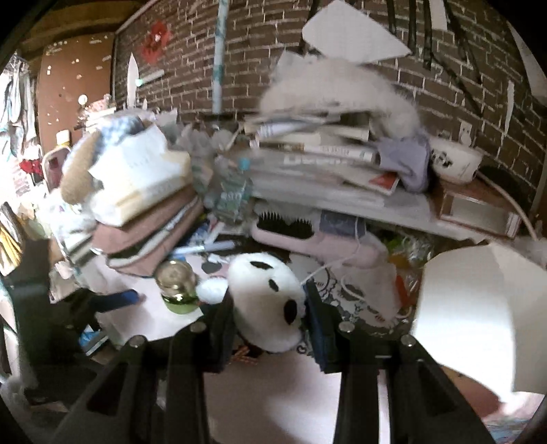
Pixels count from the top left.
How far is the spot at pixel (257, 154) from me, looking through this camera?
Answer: Roughly 400 millimeters from the viewpoint.
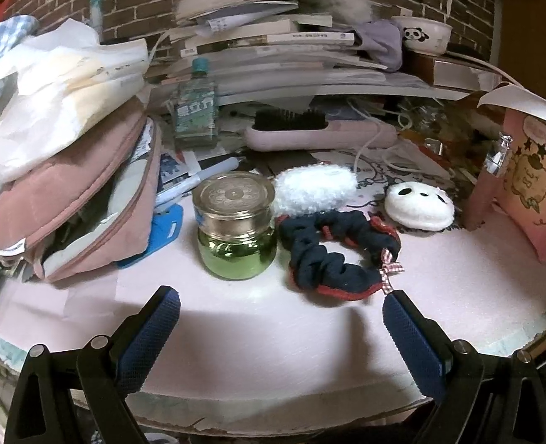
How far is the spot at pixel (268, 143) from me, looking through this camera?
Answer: Roughly 261 millimeters from the viewpoint.
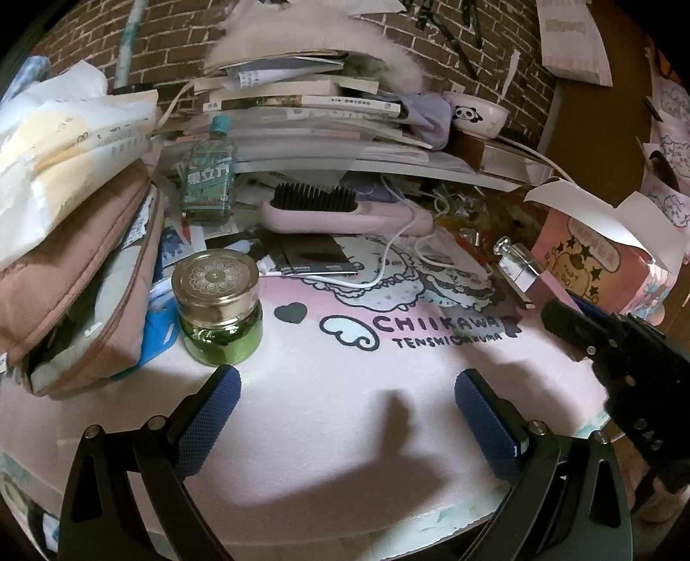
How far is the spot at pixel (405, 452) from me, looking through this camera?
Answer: Roughly 116 millimeters from the viewpoint.
